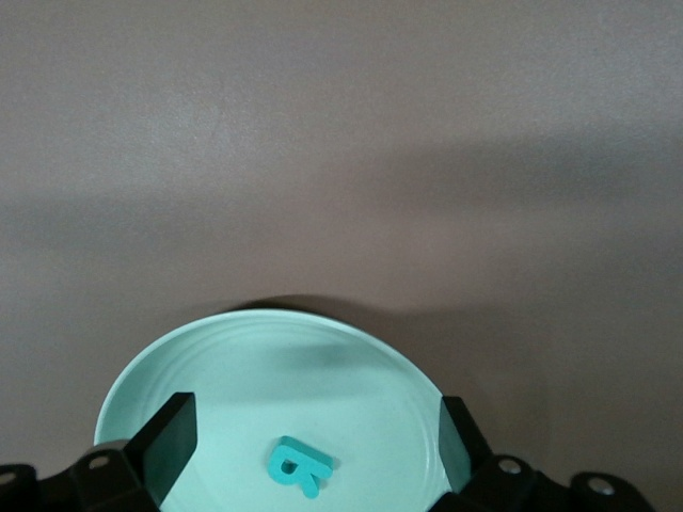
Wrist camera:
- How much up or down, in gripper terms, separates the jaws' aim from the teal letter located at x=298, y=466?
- Down: 56 millimetres.
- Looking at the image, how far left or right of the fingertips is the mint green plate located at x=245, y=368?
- Left: 43 millimetres.
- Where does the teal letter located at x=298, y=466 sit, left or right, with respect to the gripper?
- Left.
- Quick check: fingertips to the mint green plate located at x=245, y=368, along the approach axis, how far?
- 59 millimetres.
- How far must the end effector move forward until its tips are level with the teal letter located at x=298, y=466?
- 57 millimetres.
